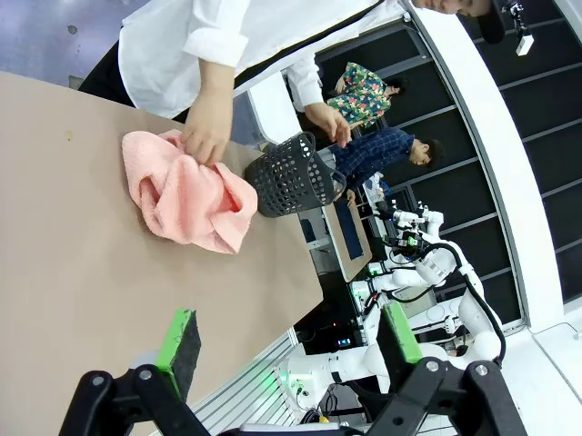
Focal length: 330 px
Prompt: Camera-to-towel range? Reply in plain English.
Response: That's 22.2 inches.

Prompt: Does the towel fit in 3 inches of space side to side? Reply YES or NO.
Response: NO

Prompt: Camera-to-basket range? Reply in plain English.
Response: Its depth is about 35.6 inches.

